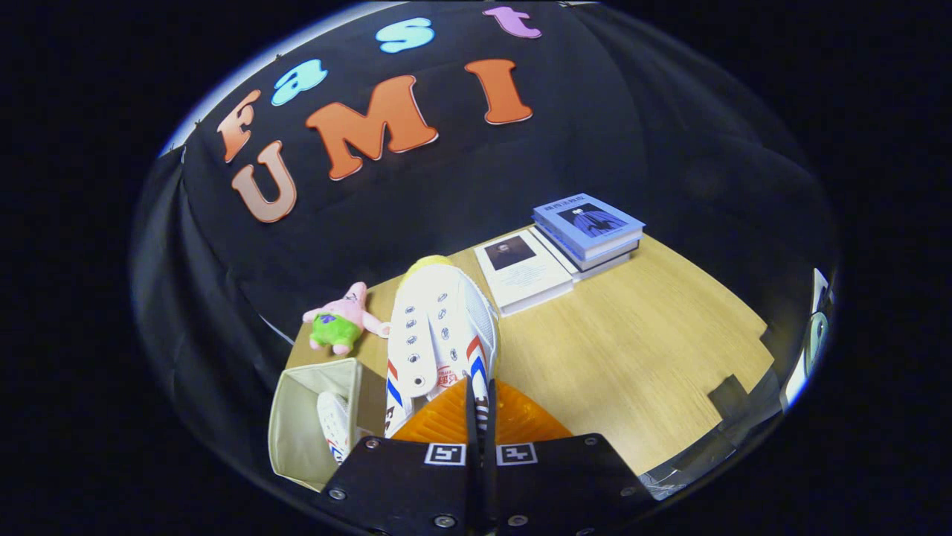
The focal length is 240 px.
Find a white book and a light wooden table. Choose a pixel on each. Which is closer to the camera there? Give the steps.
White book: pixel (523, 272), depth ≈ 52.8 cm
Light wooden table: pixel (639, 334), depth ≈ 33.7 cm
Comparison: 33.7 < 52.8
Closer: light wooden table
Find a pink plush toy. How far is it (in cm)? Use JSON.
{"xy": [344, 321], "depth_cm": 49.2}
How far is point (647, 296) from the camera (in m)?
0.394
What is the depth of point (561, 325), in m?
0.419
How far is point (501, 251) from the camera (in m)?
0.630
